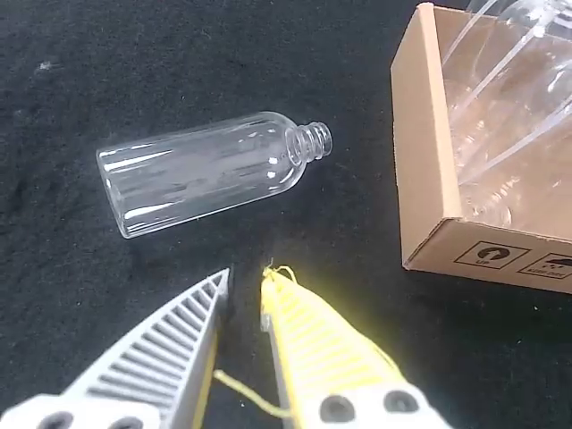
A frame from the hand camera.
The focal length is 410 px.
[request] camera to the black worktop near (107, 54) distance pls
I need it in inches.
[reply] 10.6
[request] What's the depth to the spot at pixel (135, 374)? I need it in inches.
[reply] 3.4
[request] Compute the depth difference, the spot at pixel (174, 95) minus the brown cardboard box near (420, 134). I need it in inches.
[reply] 1.6
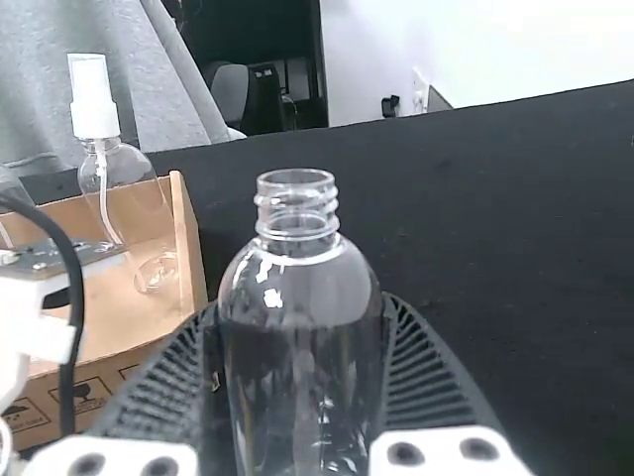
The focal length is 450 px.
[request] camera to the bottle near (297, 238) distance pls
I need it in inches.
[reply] 4.1
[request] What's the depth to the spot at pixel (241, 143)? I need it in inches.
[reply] 16.7
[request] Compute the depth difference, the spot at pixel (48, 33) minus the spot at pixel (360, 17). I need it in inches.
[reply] -25.4
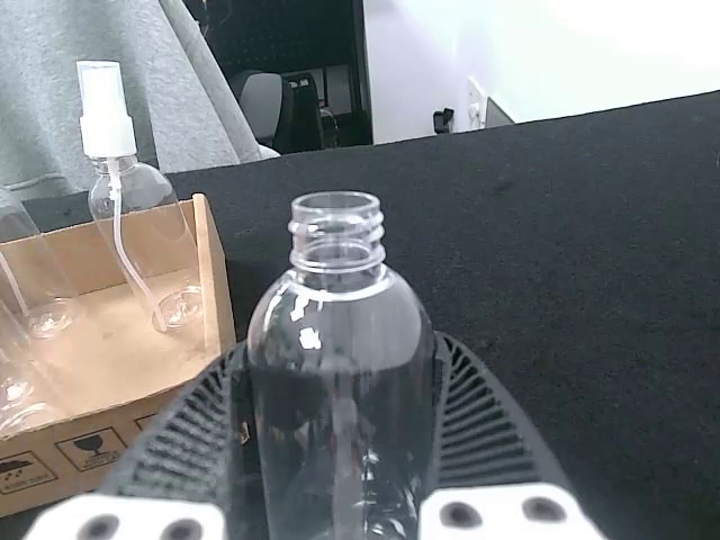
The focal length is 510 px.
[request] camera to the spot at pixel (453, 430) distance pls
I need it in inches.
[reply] 3.8
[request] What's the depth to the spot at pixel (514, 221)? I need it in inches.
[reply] 12.8
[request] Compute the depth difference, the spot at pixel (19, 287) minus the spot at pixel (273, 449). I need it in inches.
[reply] 7.5
